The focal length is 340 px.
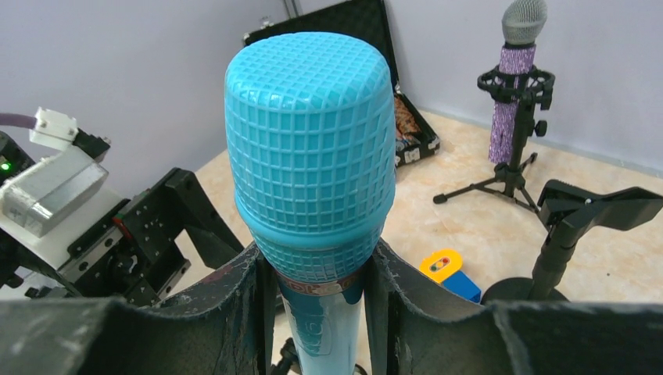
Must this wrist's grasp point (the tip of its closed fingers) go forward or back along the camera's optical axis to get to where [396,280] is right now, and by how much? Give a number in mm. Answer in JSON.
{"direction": "back", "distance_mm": 59}

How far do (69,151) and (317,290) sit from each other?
169mm

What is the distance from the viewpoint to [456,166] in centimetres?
62.2

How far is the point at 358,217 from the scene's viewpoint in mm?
83

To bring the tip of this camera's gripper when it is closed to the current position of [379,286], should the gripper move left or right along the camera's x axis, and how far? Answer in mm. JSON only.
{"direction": "right", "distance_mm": 18}

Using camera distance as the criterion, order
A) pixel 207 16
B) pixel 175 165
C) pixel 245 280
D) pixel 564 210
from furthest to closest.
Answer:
pixel 175 165
pixel 207 16
pixel 564 210
pixel 245 280

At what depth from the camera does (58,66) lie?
59.8cm

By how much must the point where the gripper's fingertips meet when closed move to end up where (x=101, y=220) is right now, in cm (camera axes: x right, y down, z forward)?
(-15.0, 0.0, 7.5)

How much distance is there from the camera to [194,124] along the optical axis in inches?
32.11

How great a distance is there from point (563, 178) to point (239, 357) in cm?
62.2

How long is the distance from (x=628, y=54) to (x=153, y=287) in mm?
653

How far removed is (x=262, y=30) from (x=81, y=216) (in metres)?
0.576

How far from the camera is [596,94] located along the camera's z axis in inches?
20.79

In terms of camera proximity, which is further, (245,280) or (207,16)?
(207,16)

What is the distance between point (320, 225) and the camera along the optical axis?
8.1cm

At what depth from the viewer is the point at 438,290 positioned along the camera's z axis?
83 millimetres

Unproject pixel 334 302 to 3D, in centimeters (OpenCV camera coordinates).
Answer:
(0.1, 3.8, 11.3)

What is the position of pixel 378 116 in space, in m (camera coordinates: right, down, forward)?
(0.010, -0.016, 0.072)

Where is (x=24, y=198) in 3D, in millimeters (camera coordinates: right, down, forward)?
(-156, 4, 170)

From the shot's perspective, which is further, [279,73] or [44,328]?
[279,73]

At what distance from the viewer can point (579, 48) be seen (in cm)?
50.6

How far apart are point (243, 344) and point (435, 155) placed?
62.6 cm

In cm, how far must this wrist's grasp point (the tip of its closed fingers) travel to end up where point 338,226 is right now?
6.8

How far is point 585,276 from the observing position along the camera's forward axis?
43.7 centimetres

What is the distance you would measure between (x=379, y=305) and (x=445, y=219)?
478 mm

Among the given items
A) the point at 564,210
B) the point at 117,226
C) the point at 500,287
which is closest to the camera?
the point at 117,226

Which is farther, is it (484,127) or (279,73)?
(484,127)
